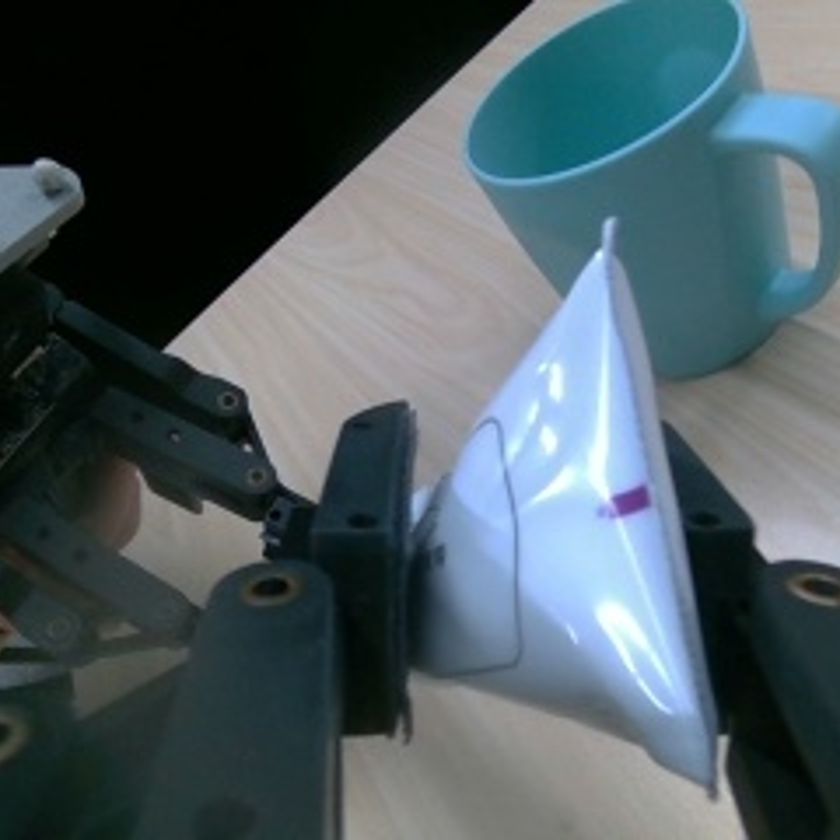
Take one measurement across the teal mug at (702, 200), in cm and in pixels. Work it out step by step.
True size ≈ 12.2 cm
Edges: (543, 46), (809, 304)
Apparent size = √((809 − 543)² + (304 − 46)²) = 371 px
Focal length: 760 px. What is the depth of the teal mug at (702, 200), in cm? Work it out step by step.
Depth = focal length × true size ÷ apparent size = 760 × 12.2 ÷ 371 = 25.0 cm
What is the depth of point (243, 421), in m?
0.198
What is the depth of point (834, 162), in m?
0.180
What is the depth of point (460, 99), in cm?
49.9
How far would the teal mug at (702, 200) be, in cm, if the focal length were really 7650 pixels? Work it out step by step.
Depth = focal length × true size ÷ apparent size = 7650 × 12.2 ÷ 371 = 251.6 cm
